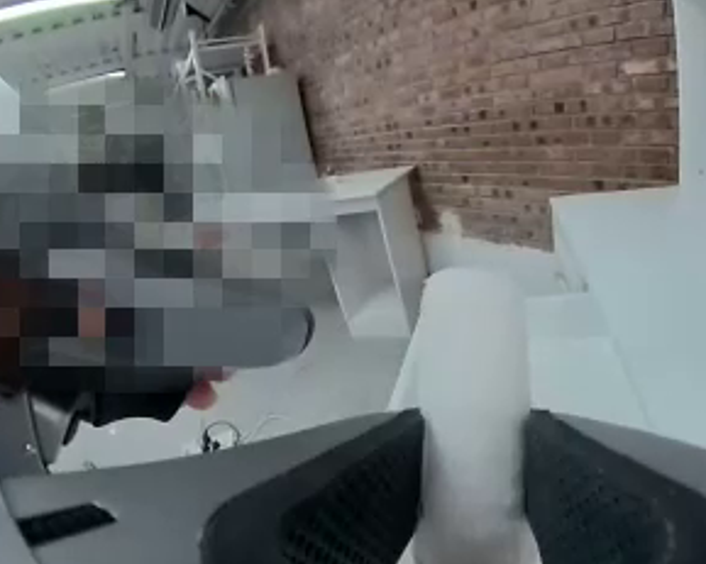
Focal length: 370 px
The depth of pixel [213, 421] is one thousand six hundred sixty-one millimetres.
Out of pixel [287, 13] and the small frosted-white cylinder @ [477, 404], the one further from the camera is pixel [287, 13].
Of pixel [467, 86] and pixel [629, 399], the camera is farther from pixel [467, 86].
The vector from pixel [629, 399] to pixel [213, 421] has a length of one thousand six hundred fifty-nine millimetres.
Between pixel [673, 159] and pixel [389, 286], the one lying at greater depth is pixel [389, 286].
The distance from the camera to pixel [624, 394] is four hundred millimetres.
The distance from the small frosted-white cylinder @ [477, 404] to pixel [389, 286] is one thousand nine hundred ninety millimetres.
